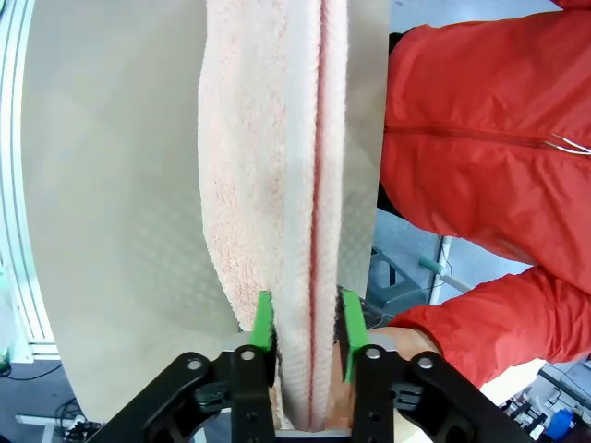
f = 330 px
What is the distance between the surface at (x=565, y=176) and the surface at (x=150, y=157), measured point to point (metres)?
Roughly 0.542 metres in a straight line.
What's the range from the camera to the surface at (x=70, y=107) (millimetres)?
I'd estimate 376 millimetres.
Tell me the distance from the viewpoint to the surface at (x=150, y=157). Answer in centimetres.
44.1 centimetres or so.
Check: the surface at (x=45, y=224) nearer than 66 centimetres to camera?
Yes.
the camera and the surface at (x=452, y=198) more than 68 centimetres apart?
No.
